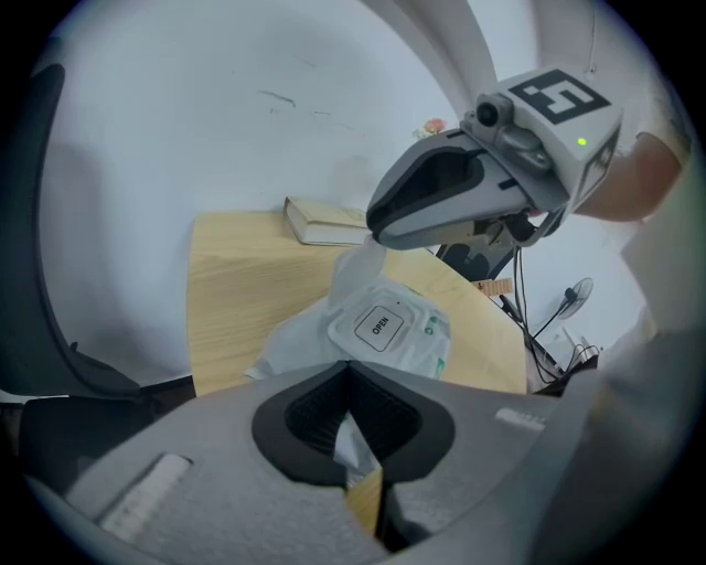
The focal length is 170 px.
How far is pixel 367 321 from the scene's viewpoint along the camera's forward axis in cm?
13.1

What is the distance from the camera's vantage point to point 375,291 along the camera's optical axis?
16.6 centimetres

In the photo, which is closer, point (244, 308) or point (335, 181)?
point (244, 308)

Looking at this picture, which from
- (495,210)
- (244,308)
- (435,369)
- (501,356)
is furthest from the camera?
(501,356)

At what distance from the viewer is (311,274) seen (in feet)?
0.76

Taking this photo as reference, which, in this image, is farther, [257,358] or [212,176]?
[212,176]

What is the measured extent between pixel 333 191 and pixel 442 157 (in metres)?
0.39

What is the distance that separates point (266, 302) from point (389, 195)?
15.5 centimetres

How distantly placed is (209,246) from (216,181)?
171mm

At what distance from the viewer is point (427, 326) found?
147 mm

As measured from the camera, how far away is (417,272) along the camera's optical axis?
1.230 ft

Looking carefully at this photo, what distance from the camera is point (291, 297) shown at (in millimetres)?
184

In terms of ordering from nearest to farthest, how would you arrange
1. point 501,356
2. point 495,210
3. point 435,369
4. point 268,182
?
1. point 495,210
2. point 435,369
3. point 501,356
4. point 268,182

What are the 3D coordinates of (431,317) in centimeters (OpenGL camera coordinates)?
(8.0, -3.7, -15.8)

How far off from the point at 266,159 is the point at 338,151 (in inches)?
7.22

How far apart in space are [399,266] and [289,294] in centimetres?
25.6

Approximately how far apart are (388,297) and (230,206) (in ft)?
1.24

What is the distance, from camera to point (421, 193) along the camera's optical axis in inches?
4.98

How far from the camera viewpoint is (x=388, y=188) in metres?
0.11

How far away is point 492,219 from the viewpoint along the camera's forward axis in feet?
0.26

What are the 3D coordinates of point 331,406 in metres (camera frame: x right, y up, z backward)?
(-0.012, -0.068, -0.077)

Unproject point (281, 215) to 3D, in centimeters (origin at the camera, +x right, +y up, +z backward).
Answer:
(-16.8, 15.6, -36.2)

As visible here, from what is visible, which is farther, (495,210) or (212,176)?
(212,176)
